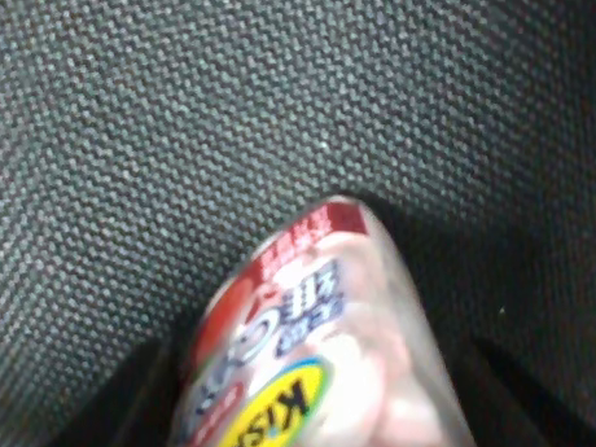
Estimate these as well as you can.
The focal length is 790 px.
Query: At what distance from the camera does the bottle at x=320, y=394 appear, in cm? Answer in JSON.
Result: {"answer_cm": 8.9}
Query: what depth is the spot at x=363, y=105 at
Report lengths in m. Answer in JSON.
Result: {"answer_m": 0.117}
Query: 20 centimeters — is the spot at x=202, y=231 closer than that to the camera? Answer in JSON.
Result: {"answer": true}
